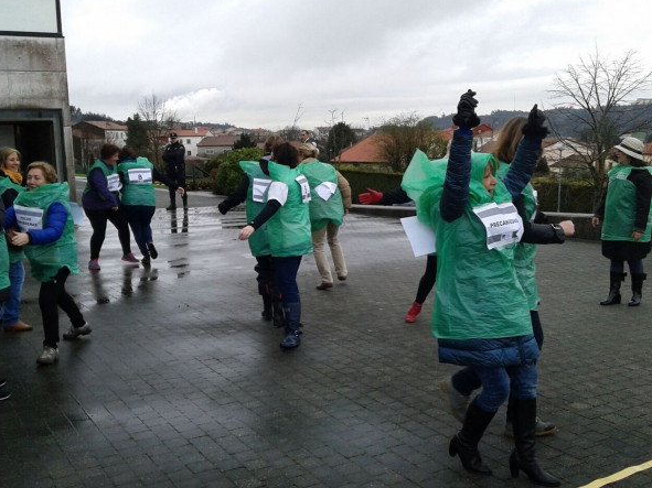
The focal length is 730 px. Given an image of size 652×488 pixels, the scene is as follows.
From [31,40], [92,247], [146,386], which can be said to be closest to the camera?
[146,386]

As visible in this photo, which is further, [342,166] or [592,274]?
[342,166]

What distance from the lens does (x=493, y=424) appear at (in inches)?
194

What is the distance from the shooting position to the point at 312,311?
27.4 ft

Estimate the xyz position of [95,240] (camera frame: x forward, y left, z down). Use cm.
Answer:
(1118, 351, -5)

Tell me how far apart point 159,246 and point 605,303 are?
8336mm

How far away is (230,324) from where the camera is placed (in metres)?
7.73

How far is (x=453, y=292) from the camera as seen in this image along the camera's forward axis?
4.03m

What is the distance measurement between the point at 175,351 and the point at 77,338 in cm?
115

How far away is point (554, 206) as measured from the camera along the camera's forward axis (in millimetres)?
32916

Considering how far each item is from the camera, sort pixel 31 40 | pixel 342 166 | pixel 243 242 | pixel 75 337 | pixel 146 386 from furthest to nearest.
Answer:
pixel 342 166 → pixel 31 40 → pixel 243 242 → pixel 75 337 → pixel 146 386

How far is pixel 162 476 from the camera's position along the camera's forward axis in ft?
13.7

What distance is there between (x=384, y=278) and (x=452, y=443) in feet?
20.4

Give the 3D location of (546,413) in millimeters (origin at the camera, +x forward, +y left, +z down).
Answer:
(5114, -1536, 1183)

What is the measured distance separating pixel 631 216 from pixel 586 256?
4.32 meters

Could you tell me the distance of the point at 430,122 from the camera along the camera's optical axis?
57.5 metres

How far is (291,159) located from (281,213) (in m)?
0.54

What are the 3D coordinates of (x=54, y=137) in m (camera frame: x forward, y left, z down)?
(17.57, 6.49, -2.56)

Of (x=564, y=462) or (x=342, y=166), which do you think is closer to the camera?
(x=564, y=462)

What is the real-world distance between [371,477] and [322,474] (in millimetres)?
277

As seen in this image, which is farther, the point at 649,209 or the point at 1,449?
the point at 649,209

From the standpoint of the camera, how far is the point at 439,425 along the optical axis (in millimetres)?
4918

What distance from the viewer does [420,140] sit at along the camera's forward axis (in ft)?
177
